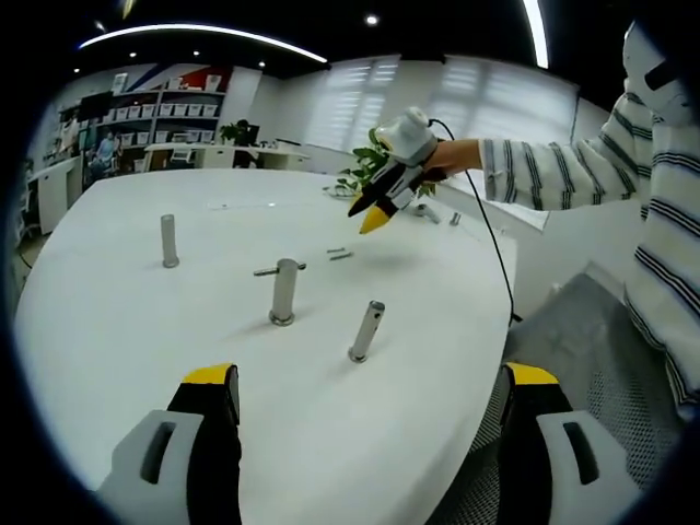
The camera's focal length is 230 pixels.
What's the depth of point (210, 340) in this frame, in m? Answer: 0.16 meters
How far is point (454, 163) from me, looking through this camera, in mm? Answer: 303 millimeters
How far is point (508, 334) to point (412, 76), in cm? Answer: 333 centimeters
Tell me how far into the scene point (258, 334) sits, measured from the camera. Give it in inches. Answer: 8 inches
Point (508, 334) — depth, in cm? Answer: 33 centimeters
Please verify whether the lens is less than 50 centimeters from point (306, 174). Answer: No
